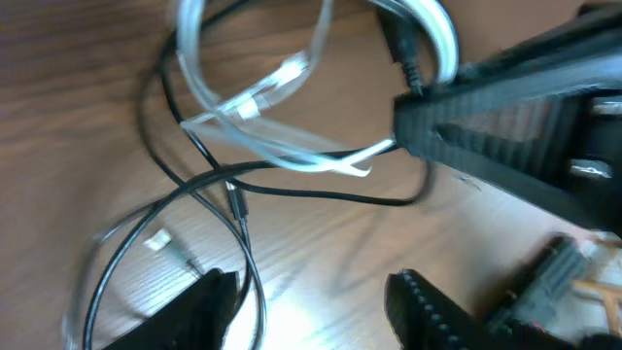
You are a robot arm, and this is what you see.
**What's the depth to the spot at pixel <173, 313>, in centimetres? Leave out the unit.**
6.6

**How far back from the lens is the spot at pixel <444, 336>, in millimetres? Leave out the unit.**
64

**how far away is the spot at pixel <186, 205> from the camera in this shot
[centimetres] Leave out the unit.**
26.0

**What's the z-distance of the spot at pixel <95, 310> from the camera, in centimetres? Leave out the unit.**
22.8

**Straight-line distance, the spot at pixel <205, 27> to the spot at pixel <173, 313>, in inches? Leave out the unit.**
10.3

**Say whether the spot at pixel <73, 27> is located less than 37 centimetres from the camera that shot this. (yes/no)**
Yes

